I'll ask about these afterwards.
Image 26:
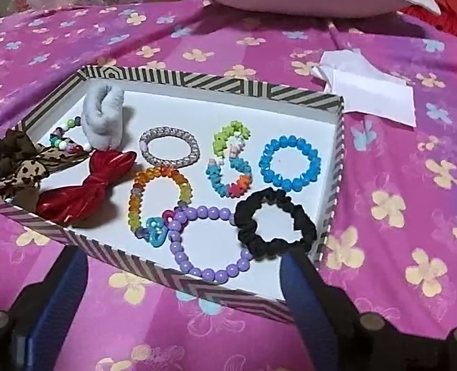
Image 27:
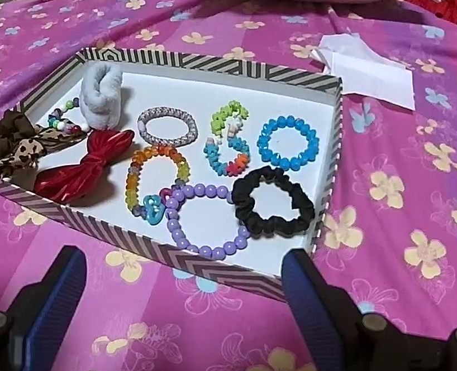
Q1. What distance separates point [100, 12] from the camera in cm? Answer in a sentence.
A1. The camera depth at point [100, 12] is 58.0 cm.

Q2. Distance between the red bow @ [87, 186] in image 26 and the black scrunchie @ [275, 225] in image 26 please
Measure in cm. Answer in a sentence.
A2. The actual distance between the red bow @ [87, 186] in image 26 and the black scrunchie @ [275, 225] in image 26 is close to 16.1 cm.

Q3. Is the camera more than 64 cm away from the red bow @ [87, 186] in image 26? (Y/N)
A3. N.

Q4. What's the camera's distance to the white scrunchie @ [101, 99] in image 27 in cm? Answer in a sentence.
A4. The white scrunchie @ [101, 99] in image 27 is at a depth of 29.7 cm.

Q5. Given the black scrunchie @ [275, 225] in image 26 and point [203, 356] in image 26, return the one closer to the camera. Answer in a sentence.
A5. Between the black scrunchie @ [275, 225] in image 26 and point [203, 356] in image 26, the lens is nearest to point [203, 356] in image 26.

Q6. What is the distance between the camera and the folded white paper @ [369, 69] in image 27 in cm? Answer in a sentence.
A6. The camera depth at the folded white paper @ [369, 69] in image 27 is 36.5 cm.

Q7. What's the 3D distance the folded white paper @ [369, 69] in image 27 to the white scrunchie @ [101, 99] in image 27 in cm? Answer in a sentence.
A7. From the folded white paper @ [369, 69] in image 27 to the white scrunchie @ [101, 99] in image 27 it is 30.2 cm.

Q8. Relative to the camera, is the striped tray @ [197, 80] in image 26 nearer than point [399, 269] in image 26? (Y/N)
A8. N.

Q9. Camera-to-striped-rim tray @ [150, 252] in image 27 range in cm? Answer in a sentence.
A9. The camera sees the striped-rim tray @ [150, 252] in image 27 at a depth of 22.7 cm.

